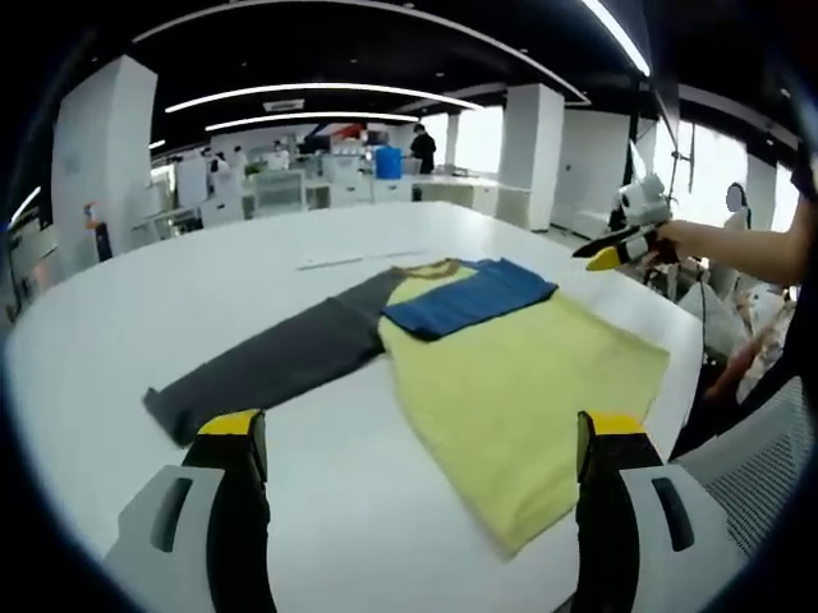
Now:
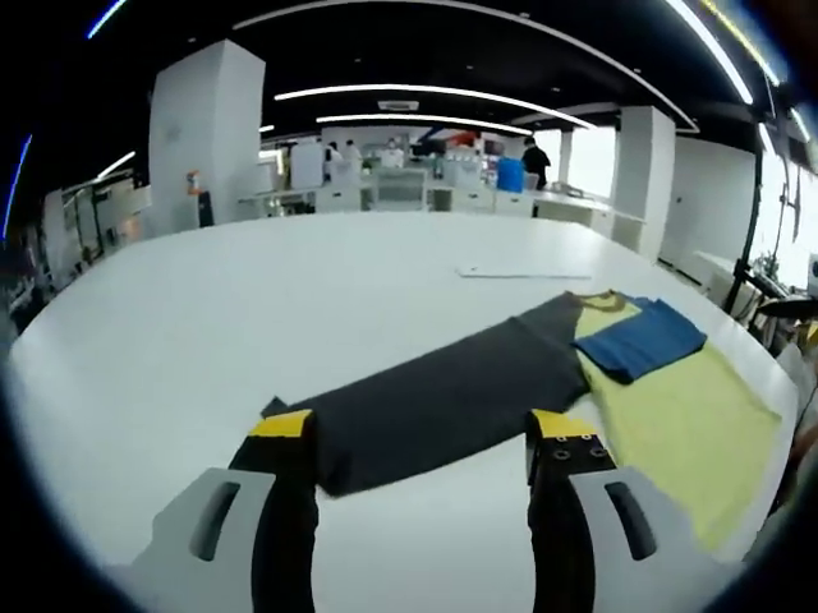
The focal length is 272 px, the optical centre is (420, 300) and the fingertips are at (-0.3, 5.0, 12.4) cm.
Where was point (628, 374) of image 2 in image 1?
[432, 332]
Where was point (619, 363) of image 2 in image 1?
[426, 323]
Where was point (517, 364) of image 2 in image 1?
[321, 335]
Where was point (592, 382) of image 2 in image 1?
[384, 342]
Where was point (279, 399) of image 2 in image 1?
[152, 388]
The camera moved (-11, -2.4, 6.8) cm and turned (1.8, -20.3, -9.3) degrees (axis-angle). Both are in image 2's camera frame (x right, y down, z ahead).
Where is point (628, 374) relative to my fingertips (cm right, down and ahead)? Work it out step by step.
Same point in image 1: (432, 332)
Lens distortion: too large to triangulate
Estimated depth: about 22.8 cm
Right of the camera: about 23.1 cm
Down from the camera: about 8.3 cm
Offset = (right, down, depth) - fingertips = (23.1, 8.3, 22.8) - (-0.3, 5.0, 12.4) = (23.4, 3.3, 10.4) cm
Between the fingers? no
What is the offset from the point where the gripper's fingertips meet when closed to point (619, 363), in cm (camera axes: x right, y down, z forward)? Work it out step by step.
Same point in image 1: (426, 323)
Lens distortion: too large to triangulate
Estimated depth: about 24.4 cm
Right of the camera: about 22.8 cm
Down from the camera: about 7.2 cm
Offset = (right, down, depth) - fingertips = (22.8, 7.2, 24.4) - (-0.3, 5.0, 12.4) = (23.1, 2.2, 12.0) cm
Between the fingers? no
